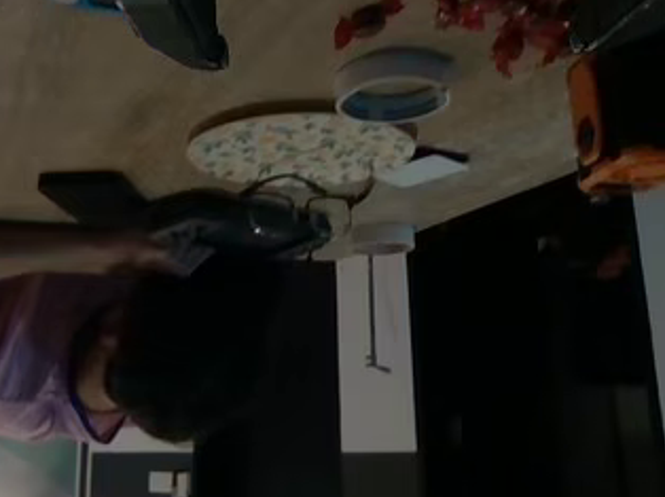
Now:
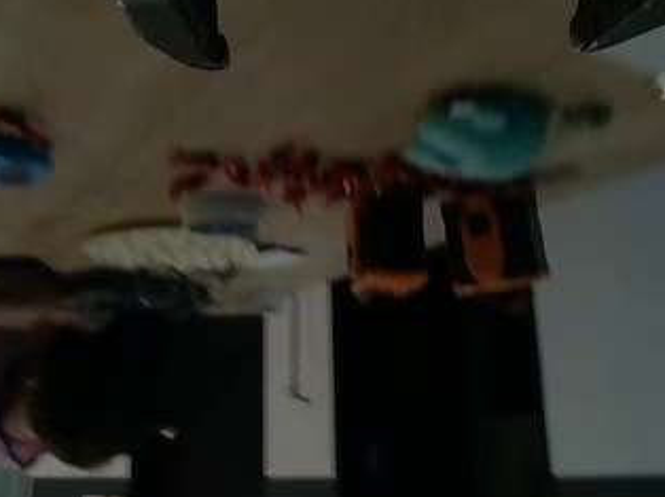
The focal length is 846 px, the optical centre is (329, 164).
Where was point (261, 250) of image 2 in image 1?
[414, 156]
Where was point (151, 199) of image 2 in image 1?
[291, 66]
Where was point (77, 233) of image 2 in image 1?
[181, 129]
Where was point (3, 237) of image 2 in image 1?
[82, 138]
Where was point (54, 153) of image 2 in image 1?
out of view
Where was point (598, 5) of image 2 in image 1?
on the gripper
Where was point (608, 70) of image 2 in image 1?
out of view
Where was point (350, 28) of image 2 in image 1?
out of view
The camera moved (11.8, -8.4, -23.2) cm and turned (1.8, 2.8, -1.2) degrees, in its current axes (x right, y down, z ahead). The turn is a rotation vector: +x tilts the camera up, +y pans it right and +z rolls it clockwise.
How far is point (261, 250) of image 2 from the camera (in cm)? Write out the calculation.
Same point in image 1: (414, 156)
Lens distortion: small
With the camera's turn undone = (414, 156) rotated by (-1.8, -2.8, 1.2) degrees = (372, 184)
Shift in x = 372 - 261 = 111 px
Pixels from centre = 372 - 329 = 43 px
Depth = (focal length * move right - pixels from centre * move ahead) / shift = (846 * 11.8 - 43 * (-23.2)) / 111 = (9982.8 - (-997.6)) / 111 = 10980.4 / 111 = 98.9 cm
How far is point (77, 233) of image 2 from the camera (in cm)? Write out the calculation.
Same point in image 1: (181, 129)
Lens distortion: small
With the camera's turn undone = (181, 129) rotated by (-1.8, -2.8, 1.2) degrees = (139, 152)
Shift in y = 152 - 233 = -81 px
Pixels from centre = 152 - 164 = -12 px
Depth = (focal length * move down - pixels from centre * move ahead) / shift = (846 * (-8.4) - (-12) * (-23.2)) / (-81) = (-7106.4 - 278.4) / (-81) = -7384.8 / (-81) = 91.2 cm
